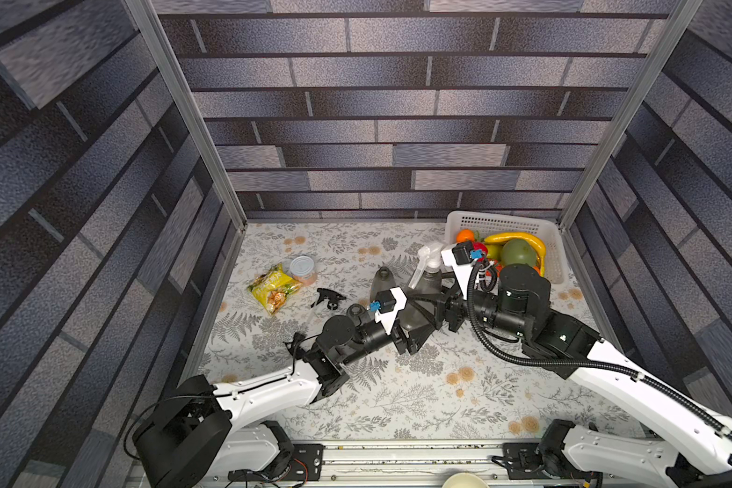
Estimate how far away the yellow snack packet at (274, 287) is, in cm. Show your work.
Edges: (260, 300), (288, 274)
True span ≈ 11.0 cm
Span in pixels = √((288 - 260)² + (300 - 274)²) = 38 px
Focal length ≈ 340 px
Depth = focal length × true span / span in pixels = 340 × 11.0 / 38 = 98.4 cm
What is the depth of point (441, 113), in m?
0.971
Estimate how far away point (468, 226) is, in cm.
113.6
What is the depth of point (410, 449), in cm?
78.5
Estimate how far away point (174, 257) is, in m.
0.895
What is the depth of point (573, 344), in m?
0.485
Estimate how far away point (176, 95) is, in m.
0.879
